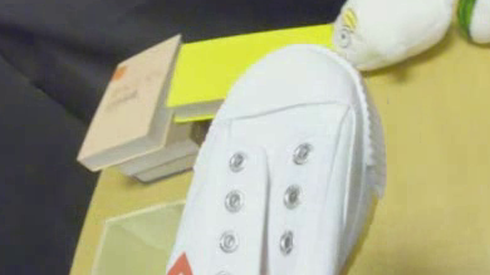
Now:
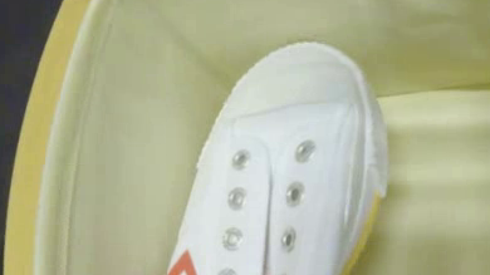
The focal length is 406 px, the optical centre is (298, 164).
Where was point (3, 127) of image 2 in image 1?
[55, 255]
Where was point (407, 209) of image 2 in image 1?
out of view
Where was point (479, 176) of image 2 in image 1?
out of view
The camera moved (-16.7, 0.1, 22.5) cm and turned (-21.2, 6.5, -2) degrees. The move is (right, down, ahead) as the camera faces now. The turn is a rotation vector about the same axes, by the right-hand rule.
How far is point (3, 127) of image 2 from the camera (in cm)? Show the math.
In image 1: (55, 255)
Lens distortion: too large to triangulate
Estimated depth ≈ 58.1 cm
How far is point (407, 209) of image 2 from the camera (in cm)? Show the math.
In image 1: out of view, so can't triangulate
Estimated depth ≈ 22.9 cm
